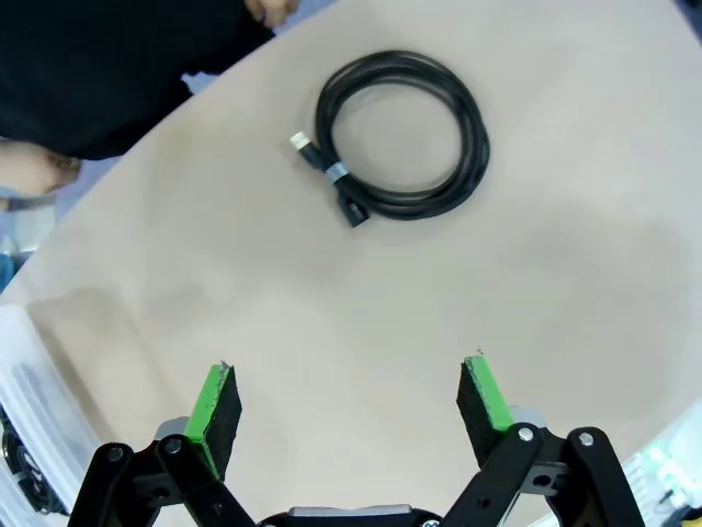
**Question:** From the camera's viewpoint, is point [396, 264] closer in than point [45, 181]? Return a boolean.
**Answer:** True

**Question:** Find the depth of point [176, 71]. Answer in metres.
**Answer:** 0.399

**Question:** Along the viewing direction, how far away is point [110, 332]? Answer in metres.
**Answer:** 0.379

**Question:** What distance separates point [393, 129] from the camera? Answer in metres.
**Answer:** 0.339

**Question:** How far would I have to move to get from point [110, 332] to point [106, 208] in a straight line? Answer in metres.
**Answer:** 0.135

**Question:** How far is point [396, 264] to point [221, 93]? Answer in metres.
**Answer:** 0.234

